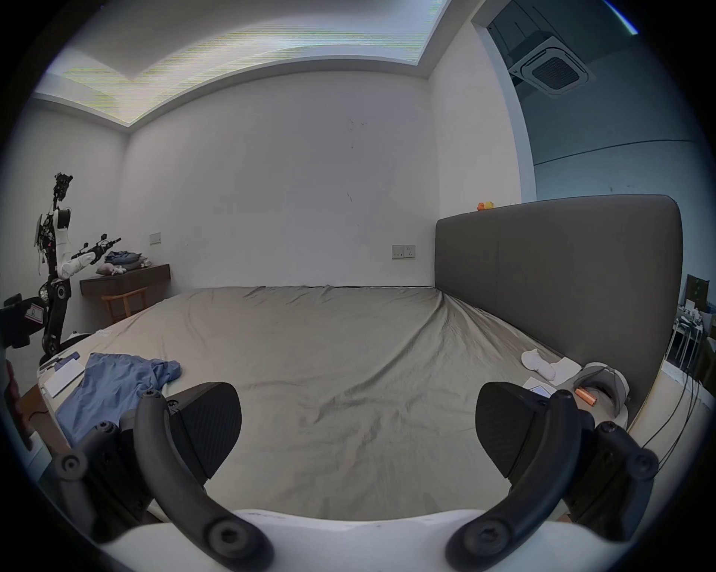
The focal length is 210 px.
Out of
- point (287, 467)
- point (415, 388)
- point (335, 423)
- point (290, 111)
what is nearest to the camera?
point (287, 467)

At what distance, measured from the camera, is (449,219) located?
4.048 feet

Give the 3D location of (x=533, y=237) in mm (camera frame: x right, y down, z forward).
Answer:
(628, -178, 578)

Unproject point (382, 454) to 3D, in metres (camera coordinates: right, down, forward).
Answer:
(0.040, 0.276, 0.277)

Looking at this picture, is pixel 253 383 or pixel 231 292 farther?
pixel 231 292

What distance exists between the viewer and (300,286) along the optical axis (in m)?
1.521

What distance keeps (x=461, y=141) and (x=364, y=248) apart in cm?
100.2

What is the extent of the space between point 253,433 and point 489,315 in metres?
0.996

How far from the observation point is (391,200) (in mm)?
1445

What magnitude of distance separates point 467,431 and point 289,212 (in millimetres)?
1529

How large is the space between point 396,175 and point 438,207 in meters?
0.397

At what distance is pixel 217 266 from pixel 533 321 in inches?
77.21

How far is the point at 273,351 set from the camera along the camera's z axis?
2.001ft

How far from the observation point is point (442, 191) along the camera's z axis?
4.636 ft

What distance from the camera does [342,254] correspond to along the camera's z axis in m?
1.499

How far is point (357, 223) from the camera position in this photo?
1464 millimetres

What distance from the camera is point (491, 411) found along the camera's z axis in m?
0.071

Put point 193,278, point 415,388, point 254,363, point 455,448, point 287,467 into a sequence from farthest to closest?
point 193,278
point 254,363
point 415,388
point 455,448
point 287,467

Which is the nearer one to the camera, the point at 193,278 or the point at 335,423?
the point at 335,423

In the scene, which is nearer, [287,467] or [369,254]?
[287,467]

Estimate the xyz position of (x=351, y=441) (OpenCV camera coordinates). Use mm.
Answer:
(-10, 270, 306)

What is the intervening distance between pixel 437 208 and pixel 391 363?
133.0 centimetres

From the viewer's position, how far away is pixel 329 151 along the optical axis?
133.7 cm
